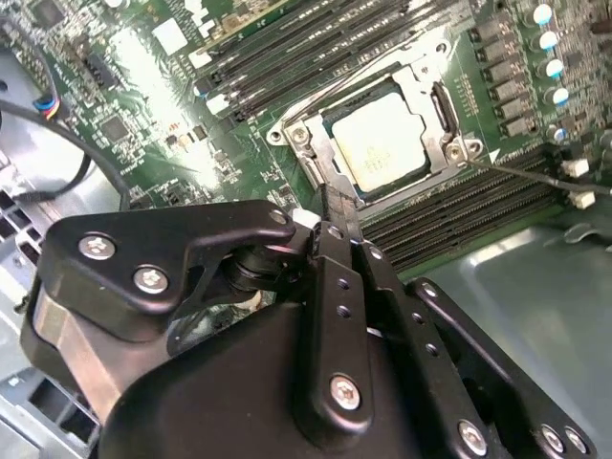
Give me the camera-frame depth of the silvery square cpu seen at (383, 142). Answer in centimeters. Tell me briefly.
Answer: Looks like 20 centimetres.
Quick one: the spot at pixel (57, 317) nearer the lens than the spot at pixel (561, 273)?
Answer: Yes.
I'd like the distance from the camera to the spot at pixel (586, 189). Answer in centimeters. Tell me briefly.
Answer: About 20 centimetres from the camera.
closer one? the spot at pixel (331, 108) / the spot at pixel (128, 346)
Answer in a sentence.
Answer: The closer one is the spot at pixel (128, 346).
